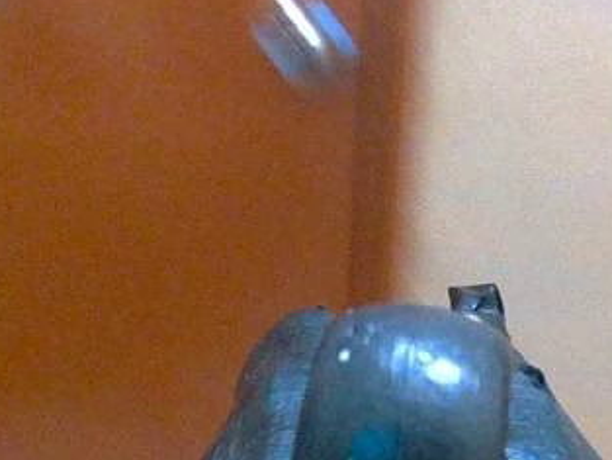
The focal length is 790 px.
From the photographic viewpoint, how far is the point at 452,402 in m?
0.06

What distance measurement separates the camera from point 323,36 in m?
0.62

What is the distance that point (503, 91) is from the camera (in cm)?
60.4

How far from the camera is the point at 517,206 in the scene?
0.62m

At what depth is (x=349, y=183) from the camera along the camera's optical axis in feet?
2.12

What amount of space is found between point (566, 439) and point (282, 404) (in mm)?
25

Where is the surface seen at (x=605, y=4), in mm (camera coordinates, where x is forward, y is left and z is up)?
(564, -209, 156)

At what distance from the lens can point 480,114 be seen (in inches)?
24.18

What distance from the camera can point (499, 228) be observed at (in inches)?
24.58

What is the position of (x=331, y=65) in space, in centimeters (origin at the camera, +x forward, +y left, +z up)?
(61.9, -1.9, 12.4)

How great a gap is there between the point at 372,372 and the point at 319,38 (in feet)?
1.90

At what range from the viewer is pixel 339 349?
0.06 meters

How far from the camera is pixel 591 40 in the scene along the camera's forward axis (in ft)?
1.88

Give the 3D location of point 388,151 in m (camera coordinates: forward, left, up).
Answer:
(0.649, -0.066, 0.062)
